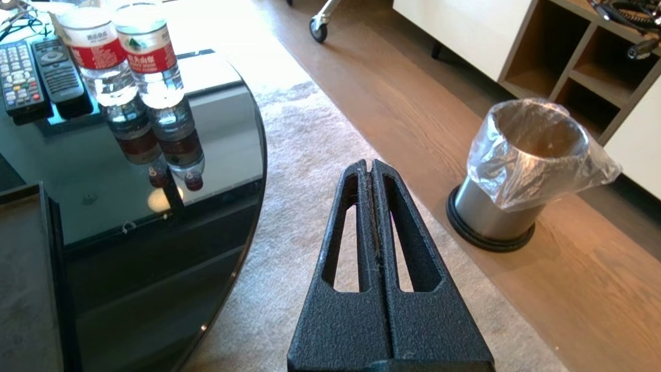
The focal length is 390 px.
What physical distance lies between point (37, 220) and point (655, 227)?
4.384ft

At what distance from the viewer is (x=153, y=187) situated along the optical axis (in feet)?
1.477

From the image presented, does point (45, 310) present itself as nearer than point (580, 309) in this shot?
Yes

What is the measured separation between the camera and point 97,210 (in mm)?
421

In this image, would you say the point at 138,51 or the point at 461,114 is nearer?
the point at 138,51

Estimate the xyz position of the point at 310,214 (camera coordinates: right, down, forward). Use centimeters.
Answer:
(-5.2, 7.6, 100.0)

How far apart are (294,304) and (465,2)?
1098 mm

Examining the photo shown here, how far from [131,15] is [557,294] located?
3.213 feet

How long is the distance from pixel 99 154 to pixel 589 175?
2.814ft

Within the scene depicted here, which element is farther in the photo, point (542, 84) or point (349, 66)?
point (349, 66)

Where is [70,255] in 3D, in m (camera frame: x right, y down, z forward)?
(-0.256, 0.068, 0.380)

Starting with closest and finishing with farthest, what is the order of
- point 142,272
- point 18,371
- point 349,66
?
point 18,371, point 142,272, point 349,66

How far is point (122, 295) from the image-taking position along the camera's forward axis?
0.356 meters

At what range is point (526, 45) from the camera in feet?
3.836

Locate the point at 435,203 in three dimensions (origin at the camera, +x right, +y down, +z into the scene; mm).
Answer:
(286, 50, 1051)

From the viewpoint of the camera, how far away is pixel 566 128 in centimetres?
83.9

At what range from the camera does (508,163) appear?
0.747m

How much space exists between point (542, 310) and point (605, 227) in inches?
13.80

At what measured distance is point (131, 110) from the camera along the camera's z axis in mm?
543

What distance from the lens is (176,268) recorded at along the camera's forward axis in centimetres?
37.9

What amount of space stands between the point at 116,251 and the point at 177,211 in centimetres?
7.1

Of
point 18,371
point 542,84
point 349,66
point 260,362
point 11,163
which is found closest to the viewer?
point 18,371

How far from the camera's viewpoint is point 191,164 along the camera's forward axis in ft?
1.571
